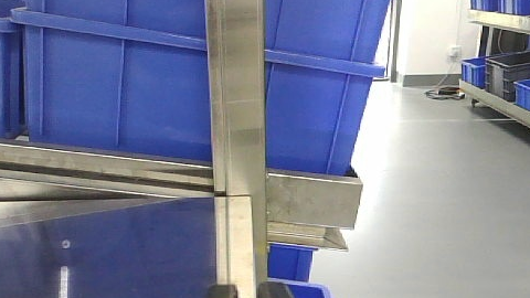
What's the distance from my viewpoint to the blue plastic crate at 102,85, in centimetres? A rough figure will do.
Around 72 centimeters.

